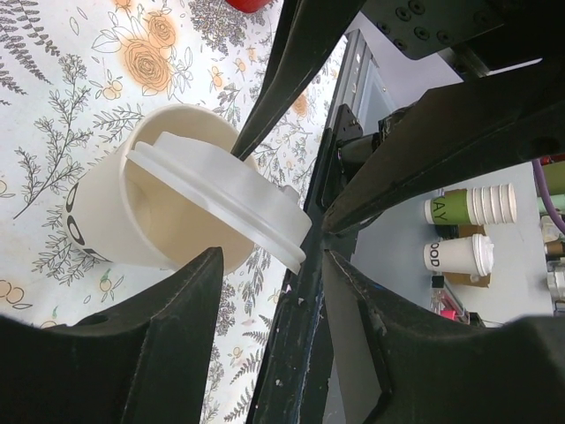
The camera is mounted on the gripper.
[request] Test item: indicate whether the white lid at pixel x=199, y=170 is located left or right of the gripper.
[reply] Going by the photo, left.
